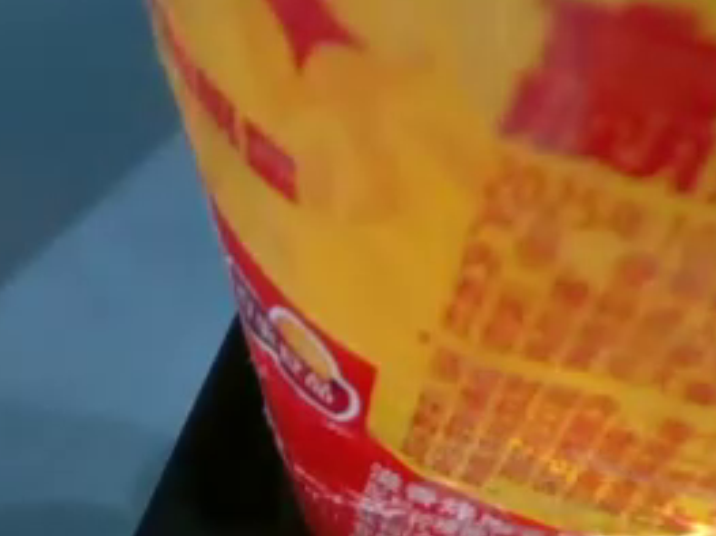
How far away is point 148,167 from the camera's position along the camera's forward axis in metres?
0.36

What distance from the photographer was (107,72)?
0.40m

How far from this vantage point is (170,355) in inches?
11.98

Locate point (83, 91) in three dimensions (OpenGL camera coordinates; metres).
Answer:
(-0.118, 0.076, -0.389)

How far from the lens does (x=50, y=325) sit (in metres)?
0.30

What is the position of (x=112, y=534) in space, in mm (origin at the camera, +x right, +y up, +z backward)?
(-71, -77, -254)

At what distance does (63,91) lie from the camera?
0.39 metres

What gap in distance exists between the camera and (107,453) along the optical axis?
273 mm

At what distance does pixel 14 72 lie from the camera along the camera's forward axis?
1.260 ft

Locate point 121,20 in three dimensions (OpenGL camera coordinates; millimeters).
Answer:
(-113, 117, -431)

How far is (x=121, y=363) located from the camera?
0.30 m

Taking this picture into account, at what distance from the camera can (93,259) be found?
0.33 m
